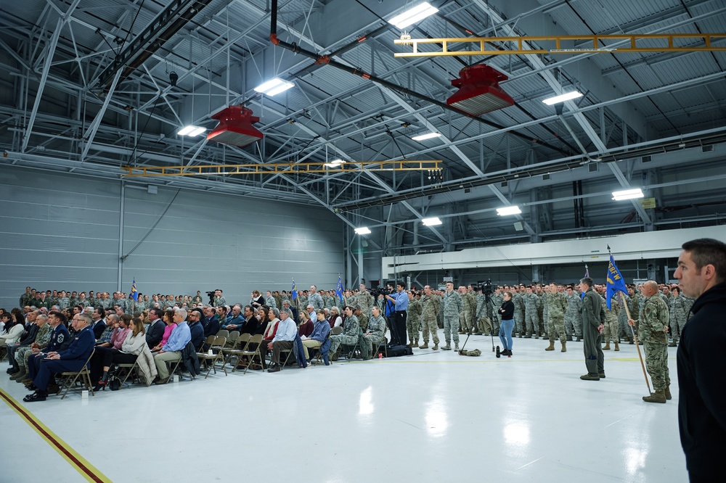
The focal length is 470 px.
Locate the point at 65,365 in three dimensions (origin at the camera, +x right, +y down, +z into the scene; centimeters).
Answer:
(-441, 185, 691)

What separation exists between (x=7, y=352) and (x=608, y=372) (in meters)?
13.0

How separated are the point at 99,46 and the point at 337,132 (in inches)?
352

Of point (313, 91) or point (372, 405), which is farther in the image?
point (313, 91)

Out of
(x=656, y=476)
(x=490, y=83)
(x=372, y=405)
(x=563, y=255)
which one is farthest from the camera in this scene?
(x=563, y=255)

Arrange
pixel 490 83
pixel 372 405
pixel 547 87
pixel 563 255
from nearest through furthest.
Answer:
pixel 372 405 < pixel 490 83 < pixel 547 87 < pixel 563 255

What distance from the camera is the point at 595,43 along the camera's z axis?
1013 centimetres

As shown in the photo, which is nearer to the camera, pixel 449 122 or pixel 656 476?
pixel 656 476

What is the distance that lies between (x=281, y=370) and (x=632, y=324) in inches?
246

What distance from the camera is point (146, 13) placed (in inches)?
559

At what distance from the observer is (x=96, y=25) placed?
1455 cm

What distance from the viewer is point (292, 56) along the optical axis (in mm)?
13617

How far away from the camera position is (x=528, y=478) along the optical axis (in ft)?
12.2

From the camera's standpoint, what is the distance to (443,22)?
493 inches

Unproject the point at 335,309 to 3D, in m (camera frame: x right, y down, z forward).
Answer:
(-0.67, 1.63, 11.16)

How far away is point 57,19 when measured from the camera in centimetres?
1458

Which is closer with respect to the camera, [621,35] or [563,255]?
[621,35]

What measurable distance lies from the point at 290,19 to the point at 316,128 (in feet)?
21.0

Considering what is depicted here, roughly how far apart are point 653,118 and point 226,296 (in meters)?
19.6

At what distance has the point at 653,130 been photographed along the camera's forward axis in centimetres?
1808

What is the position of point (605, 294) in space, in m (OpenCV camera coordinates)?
(7.17, 1.58, 13.80)

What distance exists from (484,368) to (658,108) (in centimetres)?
1321

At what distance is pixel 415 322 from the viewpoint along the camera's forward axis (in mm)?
13461
